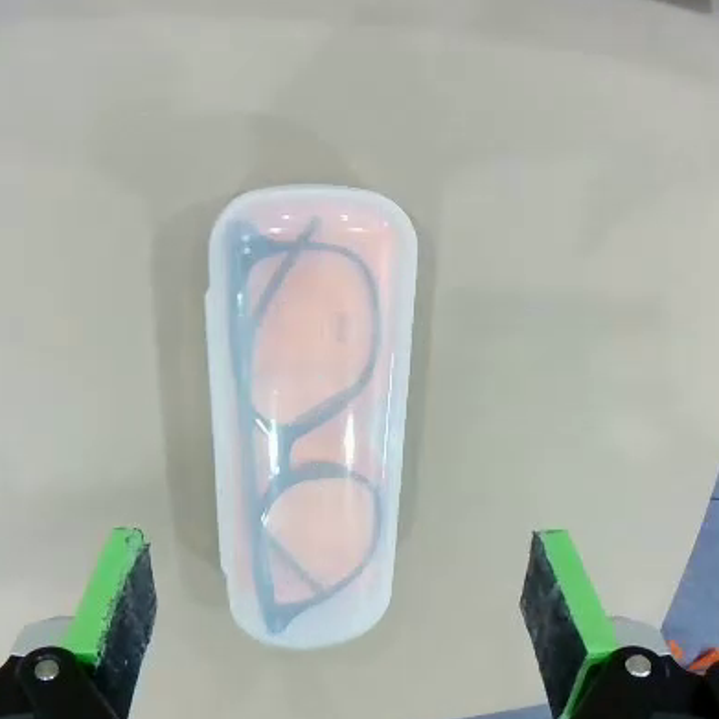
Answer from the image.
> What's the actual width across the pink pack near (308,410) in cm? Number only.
6.9
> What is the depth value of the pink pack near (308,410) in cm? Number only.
22.8
